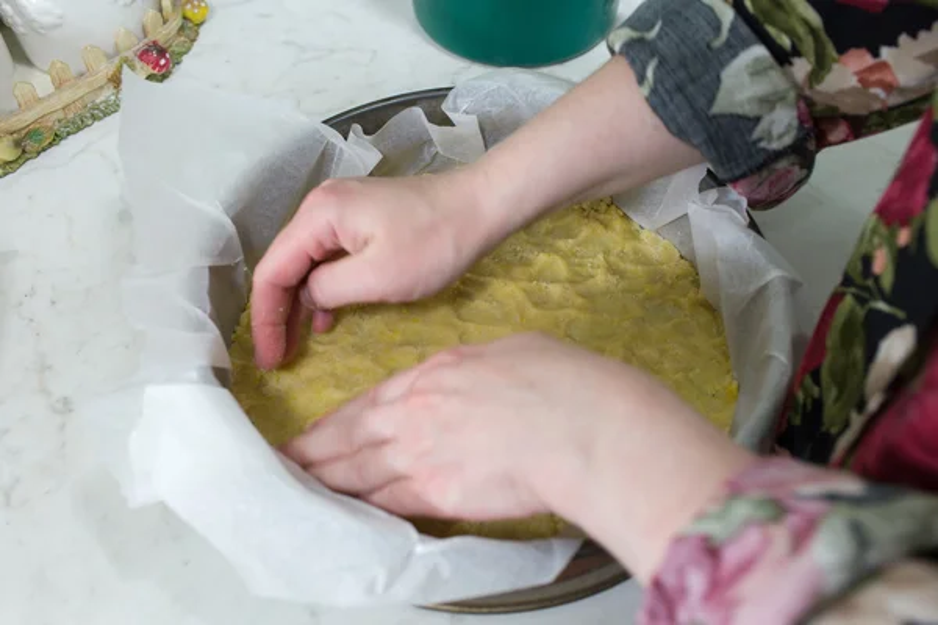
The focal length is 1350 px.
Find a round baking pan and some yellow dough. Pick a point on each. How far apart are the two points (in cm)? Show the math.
Round baking pan: pixel (591, 557), depth ≈ 54.8 cm
Yellow dough: pixel (508, 299), depth ≈ 69.8 cm
Offset in the image plane ≈ 11.0 cm
Depth offset = 69.8 - 54.8 = 15.0 cm
Total distance = √(offset in the image plane² + depth offset²) = √(11.0² + 15.0²) = 18.6 cm
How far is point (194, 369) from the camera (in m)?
0.575
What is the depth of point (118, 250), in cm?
70.5
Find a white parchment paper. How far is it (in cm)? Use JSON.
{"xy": [204, 296], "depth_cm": 62.4}
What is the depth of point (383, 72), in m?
0.813
